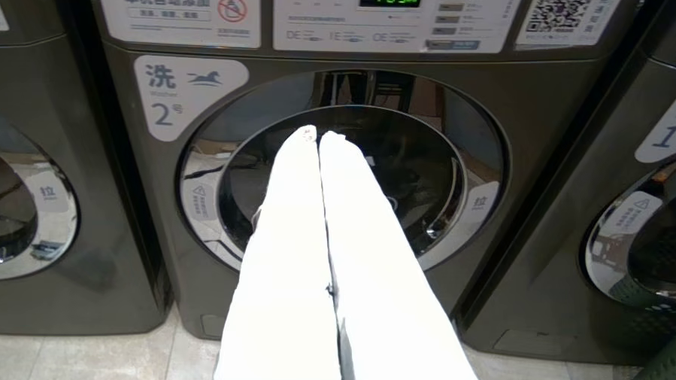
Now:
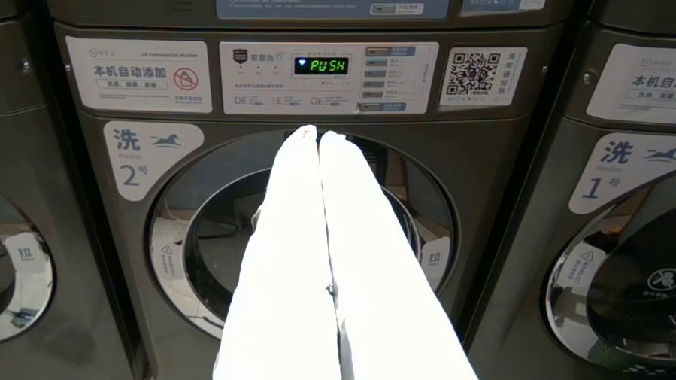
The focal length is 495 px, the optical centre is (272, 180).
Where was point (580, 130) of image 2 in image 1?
[667, 74]
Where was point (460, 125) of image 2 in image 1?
[533, 66]
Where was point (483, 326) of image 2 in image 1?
[516, 263]
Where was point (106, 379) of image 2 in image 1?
[129, 306]
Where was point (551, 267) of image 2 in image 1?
[600, 213]
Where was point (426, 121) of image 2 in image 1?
[498, 61]
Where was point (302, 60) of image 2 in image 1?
out of view
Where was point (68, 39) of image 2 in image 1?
out of view
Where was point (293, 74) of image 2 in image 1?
[357, 6]
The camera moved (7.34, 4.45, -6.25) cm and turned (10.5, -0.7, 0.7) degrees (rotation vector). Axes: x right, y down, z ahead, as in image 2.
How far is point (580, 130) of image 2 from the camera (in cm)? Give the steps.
Match in image 1: (667, 74)
Lens distortion: small
Corrected for the turn = (667, 74) rotated by (-10.5, 0.7, -0.7) degrees = (667, 161)
Parallax in x = 667 - 580 = 87 px
Pixels from centre = 667 - 272 = 395 px
Depth = (focal length · move right - pixels from centre · move ahead) / parallax = (495 · 7.34 - 395 · (-6.25)) / 87 = (3633.3 - (-2468.75)) / 87 = 6102.05 / 87 = 70.1 cm
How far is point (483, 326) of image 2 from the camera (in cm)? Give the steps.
Match in image 1: (516, 263)
Lens distortion: small
Corrected for the turn = (516, 263) rotated by (-10.5, 0.7, -0.7) degrees = (537, 358)
Parallax in x = 537 - 483 = 54 px
Pixels from centre = 537 - 272 = 265 px
Depth = (focal length · move right - pixels from centre · move ahead) / parallax = (495 · 7.34 - 265 · (-6.25)) / 54 = (3633.3 - (-1656.25)) / 54 = 5289.55 / 54 = 98.0 cm
